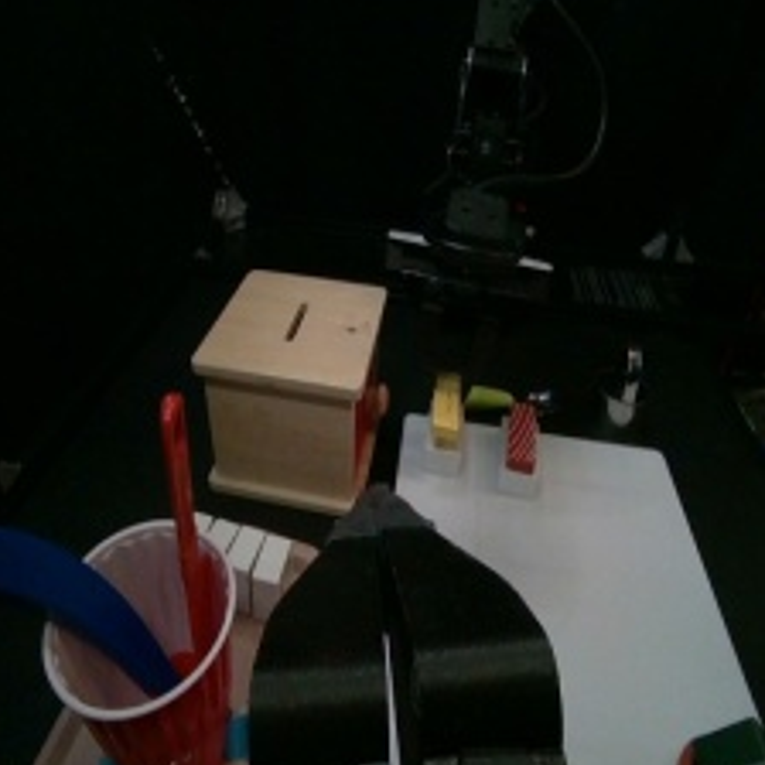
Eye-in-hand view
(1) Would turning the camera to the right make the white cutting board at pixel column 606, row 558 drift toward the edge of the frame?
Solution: no
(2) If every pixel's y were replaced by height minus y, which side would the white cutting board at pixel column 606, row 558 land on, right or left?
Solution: right
